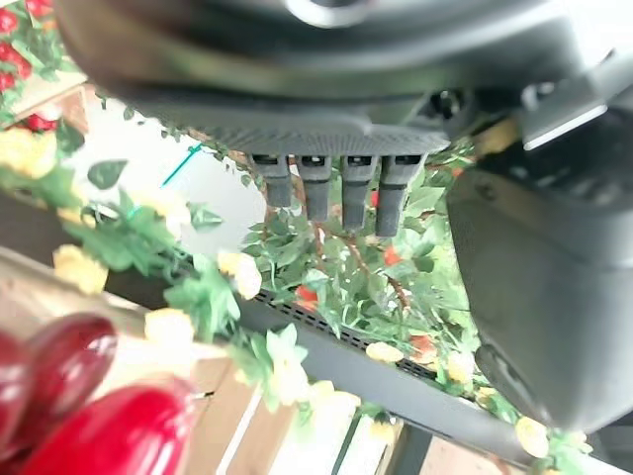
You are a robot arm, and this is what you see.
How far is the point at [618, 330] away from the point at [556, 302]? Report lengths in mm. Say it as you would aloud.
Sixteen millimetres
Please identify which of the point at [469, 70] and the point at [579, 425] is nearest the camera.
The point at [469, 70]
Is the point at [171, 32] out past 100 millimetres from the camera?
No
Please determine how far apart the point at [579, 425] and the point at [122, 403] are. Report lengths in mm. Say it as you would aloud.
One hundred forty-five millimetres
